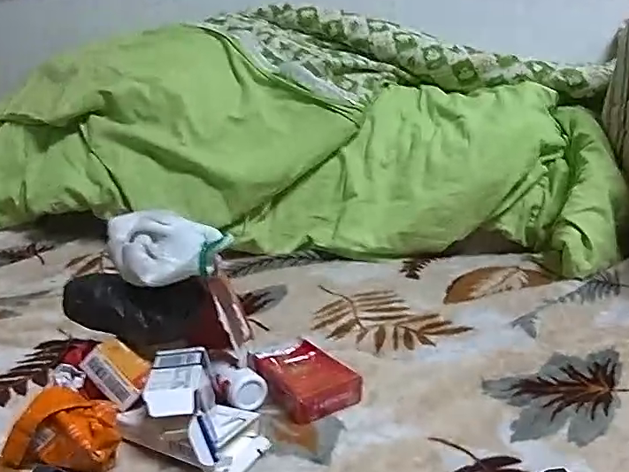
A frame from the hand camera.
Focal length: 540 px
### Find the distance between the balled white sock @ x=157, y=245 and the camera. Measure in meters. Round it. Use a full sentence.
The z-distance from the camera to the balled white sock @ x=157, y=245 is 0.36 m.

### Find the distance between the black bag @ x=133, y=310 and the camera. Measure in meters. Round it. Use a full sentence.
The z-distance from the camera to the black bag @ x=133, y=310 is 0.37 m.

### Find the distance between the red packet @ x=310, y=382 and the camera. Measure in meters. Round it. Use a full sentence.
The z-distance from the camera to the red packet @ x=310, y=382 is 0.40 m.

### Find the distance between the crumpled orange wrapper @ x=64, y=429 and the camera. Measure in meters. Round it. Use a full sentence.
The z-distance from the camera to the crumpled orange wrapper @ x=64, y=429 is 0.30 m.

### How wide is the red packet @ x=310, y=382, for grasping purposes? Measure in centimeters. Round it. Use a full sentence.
The width of the red packet @ x=310, y=382 is 6 cm.

